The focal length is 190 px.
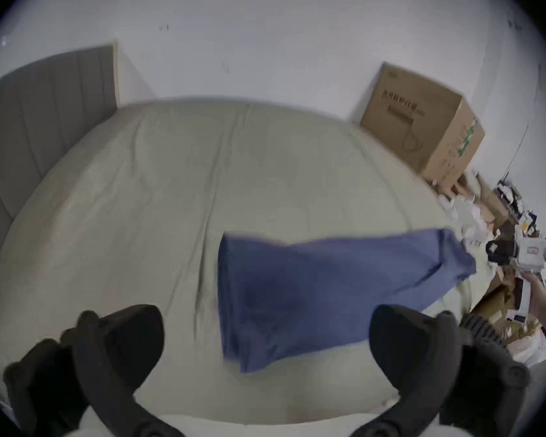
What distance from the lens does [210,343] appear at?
0.17 meters

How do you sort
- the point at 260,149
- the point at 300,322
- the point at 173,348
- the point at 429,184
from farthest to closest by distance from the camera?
the point at 429,184, the point at 260,149, the point at 300,322, the point at 173,348

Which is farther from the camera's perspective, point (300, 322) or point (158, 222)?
point (158, 222)

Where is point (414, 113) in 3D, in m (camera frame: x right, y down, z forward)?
(0.762, -0.558, 0.701)

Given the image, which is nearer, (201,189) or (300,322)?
(300,322)

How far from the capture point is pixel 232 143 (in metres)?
0.47

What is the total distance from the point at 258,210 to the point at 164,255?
170 mm

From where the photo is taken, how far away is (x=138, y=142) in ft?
1.33

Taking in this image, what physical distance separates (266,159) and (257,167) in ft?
0.15

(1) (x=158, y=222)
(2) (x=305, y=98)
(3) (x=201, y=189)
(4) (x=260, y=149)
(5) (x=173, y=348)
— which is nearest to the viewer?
(5) (x=173, y=348)

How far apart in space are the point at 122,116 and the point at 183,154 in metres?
0.52

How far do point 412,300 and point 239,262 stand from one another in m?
0.30

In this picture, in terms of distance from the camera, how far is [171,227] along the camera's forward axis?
25.6 cm

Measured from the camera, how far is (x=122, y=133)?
429 millimetres

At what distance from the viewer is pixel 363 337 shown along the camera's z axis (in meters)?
0.19

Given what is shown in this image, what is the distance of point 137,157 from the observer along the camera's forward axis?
1.168ft

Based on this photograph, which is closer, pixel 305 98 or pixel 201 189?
pixel 201 189

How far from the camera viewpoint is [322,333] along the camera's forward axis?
0.654 ft

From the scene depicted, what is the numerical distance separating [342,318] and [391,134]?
1108 mm

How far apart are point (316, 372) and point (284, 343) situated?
0.06m

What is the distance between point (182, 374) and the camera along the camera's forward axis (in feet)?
0.45

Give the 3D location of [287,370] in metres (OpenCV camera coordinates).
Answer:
(0.018, 0.173, 0.165)

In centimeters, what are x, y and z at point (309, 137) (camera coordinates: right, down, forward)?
(13.6, -29.8, 63.3)
